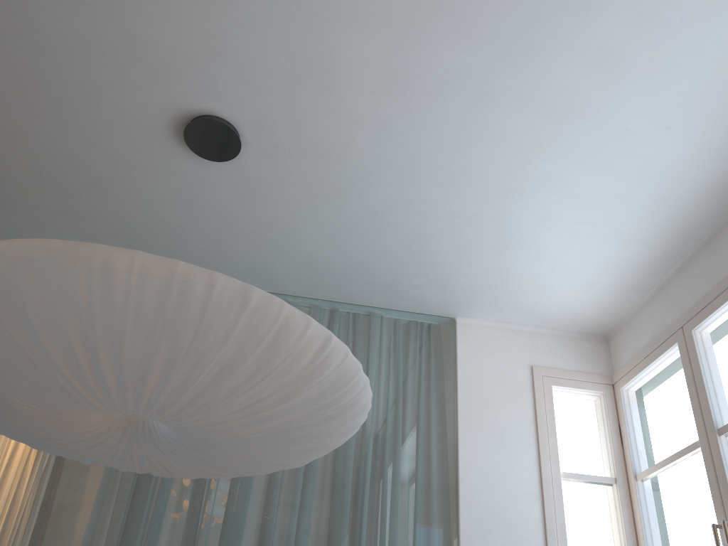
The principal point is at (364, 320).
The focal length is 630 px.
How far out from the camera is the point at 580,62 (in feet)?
7.36

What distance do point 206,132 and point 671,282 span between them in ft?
7.90

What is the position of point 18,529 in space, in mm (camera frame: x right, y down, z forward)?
(-1549, 936, 2816)

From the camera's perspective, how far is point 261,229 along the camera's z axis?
10.4 ft

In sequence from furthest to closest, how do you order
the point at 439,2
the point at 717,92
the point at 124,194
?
the point at 124,194 → the point at 717,92 → the point at 439,2

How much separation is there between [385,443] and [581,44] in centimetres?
205

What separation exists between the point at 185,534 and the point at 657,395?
28.4 meters

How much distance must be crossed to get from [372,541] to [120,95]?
2266 mm

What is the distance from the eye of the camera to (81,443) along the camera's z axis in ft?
6.69

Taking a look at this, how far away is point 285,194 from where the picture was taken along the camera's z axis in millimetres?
2933

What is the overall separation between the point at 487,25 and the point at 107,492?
2567mm

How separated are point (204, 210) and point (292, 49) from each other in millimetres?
1052

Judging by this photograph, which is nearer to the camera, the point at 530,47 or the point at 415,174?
the point at 530,47

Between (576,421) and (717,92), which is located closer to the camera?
(717,92)

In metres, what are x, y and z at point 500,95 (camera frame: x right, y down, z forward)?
(0.52, -0.85, 2.39)

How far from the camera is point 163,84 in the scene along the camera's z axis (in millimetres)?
2441

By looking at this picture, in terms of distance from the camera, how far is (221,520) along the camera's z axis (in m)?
2.97

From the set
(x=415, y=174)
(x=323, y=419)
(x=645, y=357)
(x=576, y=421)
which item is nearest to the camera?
(x=323, y=419)

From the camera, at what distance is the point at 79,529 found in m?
2.86

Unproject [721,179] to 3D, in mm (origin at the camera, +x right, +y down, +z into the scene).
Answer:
(1521, -599, 2677)

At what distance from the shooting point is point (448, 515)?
315 centimetres

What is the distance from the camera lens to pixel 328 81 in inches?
93.8

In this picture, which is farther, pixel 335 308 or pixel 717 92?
pixel 335 308
